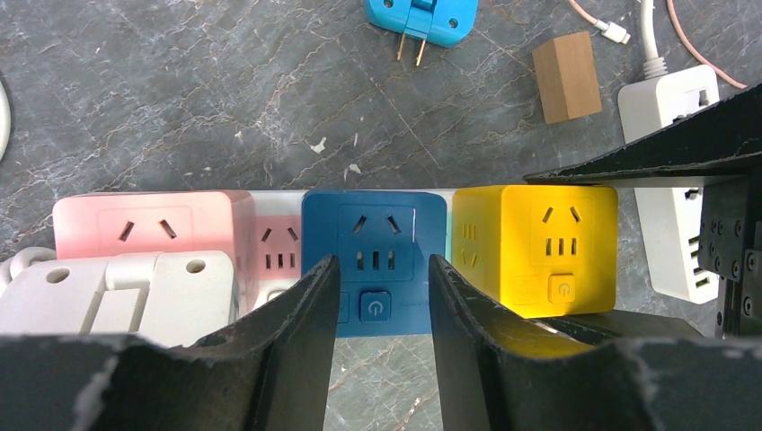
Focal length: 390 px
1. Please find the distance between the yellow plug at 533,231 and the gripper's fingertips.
Looks like 7.0 centimeters.
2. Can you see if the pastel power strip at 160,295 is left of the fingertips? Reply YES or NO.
YES.
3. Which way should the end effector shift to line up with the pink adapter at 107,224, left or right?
Going by the photo, left.
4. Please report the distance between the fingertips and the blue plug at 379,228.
Roughly 1.5 centimeters.
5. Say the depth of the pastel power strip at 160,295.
Roughly 11.8 centimeters.
